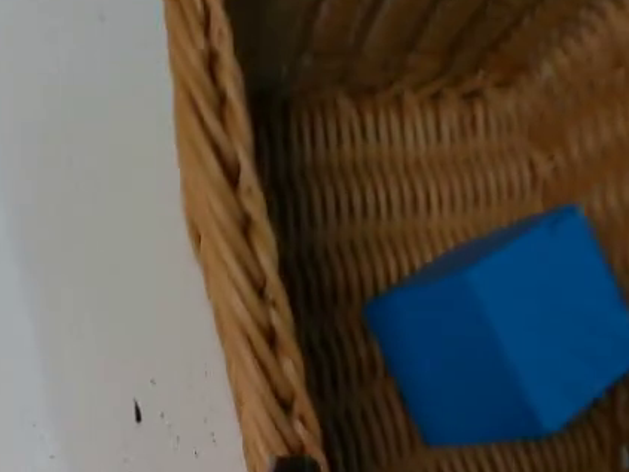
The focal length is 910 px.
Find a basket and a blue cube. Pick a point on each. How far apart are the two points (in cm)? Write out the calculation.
Basket: at (246, 268), depth ≈ 19.6 cm
Blue cube: at (503, 325), depth ≈ 23.6 cm
Offset across the image ≈ 6.7 cm
Depth offset = 23.6 - 19.6 = 4.0 cm
Distance = √(offset across the image² + depth offset²) = √(6.7² + 4.0²) = 7.8 cm
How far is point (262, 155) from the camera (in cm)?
27.6
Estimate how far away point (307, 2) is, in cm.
24.9
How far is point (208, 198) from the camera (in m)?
0.197
